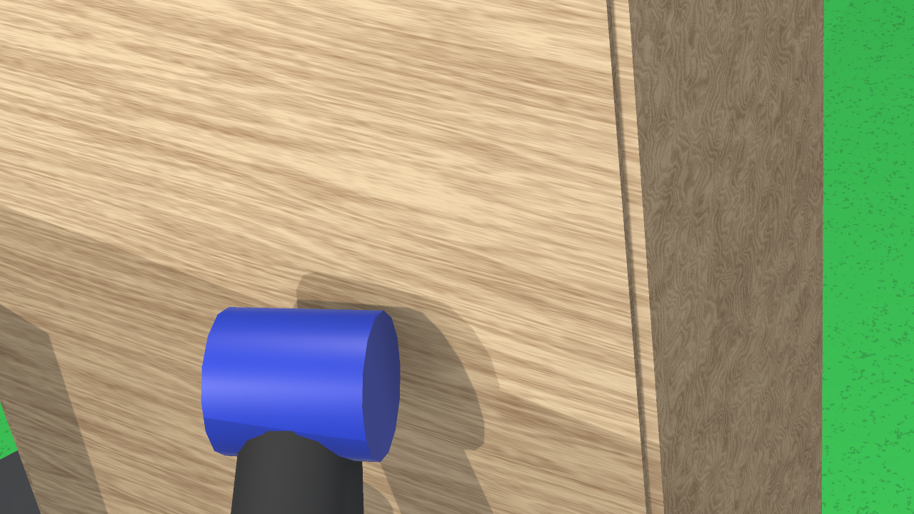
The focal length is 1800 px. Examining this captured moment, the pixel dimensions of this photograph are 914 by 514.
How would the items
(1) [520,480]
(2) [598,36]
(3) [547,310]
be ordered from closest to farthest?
(2) [598,36] < (3) [547,310] < (1) [520,480]

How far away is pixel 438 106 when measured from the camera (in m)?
0.80

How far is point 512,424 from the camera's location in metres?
0.90

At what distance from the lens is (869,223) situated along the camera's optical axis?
263.2 cm

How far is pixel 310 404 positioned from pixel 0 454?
67.42 inches

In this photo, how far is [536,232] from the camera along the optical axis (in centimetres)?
80.9

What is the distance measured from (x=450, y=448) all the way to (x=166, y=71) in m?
0.24

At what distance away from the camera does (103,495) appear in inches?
45.90

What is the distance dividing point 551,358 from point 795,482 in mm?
271

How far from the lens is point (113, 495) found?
3.802ft

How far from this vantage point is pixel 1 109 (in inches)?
38.38

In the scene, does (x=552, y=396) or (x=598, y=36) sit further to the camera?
(x=552, y=396)

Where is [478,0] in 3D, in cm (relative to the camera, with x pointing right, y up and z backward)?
(0.9, 10.7, -74.7)

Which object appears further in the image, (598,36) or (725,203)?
(725,203)

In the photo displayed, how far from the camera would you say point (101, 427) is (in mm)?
1116

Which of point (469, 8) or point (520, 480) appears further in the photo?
point (520, 480)

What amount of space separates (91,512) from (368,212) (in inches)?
16.76

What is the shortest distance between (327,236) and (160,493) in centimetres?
30.8

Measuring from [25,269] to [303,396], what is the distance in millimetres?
284

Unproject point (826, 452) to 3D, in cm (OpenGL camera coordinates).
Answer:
(46.5, -24.7, -226.7)

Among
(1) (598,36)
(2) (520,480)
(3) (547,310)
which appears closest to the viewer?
(1) (598,36)

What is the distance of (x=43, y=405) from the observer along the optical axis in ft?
3.74

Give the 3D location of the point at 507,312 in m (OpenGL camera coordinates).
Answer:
(0.024, -0.026, -0.851)
